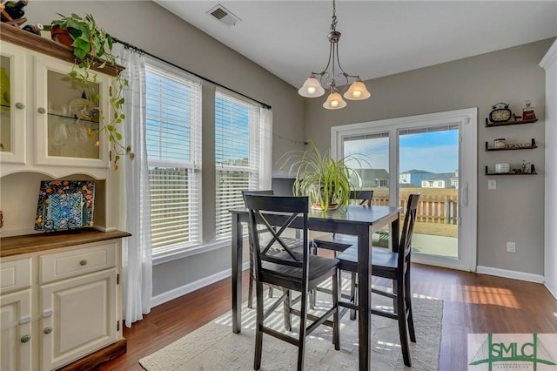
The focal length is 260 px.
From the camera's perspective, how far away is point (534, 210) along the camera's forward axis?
2994 mm

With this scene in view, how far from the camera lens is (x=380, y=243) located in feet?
13.5

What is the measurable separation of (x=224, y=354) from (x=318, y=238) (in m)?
1.25

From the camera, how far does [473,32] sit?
281 centimetres

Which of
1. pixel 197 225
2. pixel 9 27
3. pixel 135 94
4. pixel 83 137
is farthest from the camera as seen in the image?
pixel 197 225

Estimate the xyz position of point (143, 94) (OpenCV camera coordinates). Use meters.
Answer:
(-1.14, -0.76, 2.20)

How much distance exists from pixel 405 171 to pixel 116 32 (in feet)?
12.3

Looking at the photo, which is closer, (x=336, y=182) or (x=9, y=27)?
(x=9, y=27)

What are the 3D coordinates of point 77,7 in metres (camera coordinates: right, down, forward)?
(-1.46, -1.29, 1.90)

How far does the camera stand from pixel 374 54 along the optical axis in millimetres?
3283

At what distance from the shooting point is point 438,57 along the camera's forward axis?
3355 millimetres

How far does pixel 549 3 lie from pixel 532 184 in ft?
5.92

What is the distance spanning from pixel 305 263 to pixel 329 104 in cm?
147

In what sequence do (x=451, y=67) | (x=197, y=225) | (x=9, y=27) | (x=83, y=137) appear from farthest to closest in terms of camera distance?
(x=451, y=67), (x=197, y=225), (x=83, y=137), (x=9, y=27)

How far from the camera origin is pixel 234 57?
323 cm

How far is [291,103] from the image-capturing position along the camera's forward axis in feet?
14.5

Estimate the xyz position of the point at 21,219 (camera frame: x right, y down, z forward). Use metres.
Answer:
(-1.57, 0.21, 1.59)

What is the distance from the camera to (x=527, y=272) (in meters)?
3.04

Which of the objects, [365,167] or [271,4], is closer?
[271,4]

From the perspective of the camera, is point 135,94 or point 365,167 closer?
point 135,94

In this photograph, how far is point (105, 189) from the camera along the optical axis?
1.75 m

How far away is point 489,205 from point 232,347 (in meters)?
3.39

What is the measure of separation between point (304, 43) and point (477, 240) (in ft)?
10.7
